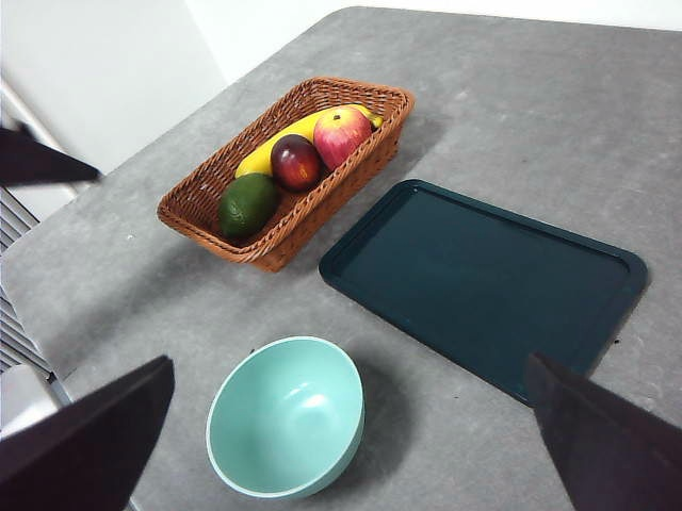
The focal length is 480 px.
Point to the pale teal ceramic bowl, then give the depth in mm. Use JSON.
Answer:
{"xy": [287, 417], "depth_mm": 397}

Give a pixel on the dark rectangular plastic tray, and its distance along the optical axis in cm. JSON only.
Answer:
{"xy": [484, 283], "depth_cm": 43.3}

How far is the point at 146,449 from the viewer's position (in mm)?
109

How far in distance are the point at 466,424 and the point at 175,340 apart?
30.4 cm

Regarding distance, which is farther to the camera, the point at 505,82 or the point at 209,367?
the point at 505,82

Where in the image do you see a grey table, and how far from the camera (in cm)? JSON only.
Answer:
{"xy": [512, 96], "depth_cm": 61.1}

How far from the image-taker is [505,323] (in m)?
0.402

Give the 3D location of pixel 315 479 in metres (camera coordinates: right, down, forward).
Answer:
(-0.022, 0.146, 0.311)

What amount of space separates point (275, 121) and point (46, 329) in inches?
14.93

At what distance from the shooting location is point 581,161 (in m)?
0.503

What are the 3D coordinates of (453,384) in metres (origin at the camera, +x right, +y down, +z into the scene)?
(0.083, 0.105, 0.384)

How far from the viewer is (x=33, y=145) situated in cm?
33.6

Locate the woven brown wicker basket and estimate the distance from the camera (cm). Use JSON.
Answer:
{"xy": [352, 171], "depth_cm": 51.2}

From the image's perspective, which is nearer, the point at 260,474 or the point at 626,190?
the point at 260,474

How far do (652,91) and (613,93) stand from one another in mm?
40

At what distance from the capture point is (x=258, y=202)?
541 millimetres

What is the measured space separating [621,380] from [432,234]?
8.34 inches

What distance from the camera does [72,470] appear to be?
8.5 centimetres

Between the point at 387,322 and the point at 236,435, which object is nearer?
the point at 236,435

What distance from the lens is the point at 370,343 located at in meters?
0.432

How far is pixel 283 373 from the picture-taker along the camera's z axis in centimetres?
40.4
